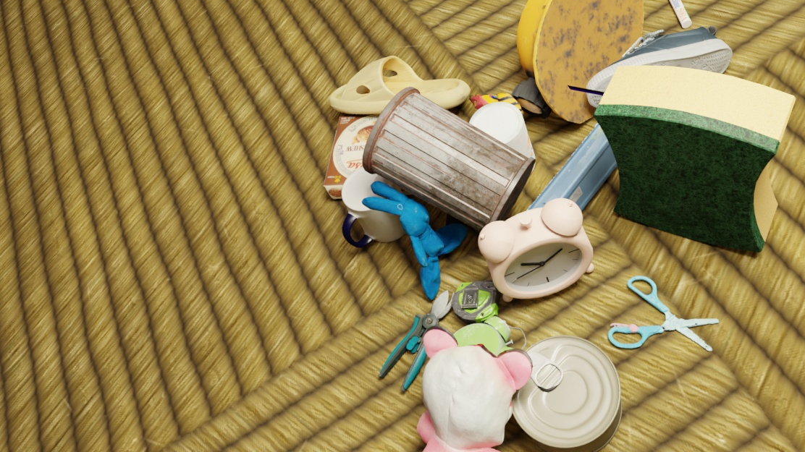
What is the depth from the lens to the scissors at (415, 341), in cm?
90.1
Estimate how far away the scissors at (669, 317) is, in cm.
84.2
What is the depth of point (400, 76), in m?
1.054
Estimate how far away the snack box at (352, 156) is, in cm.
107.7
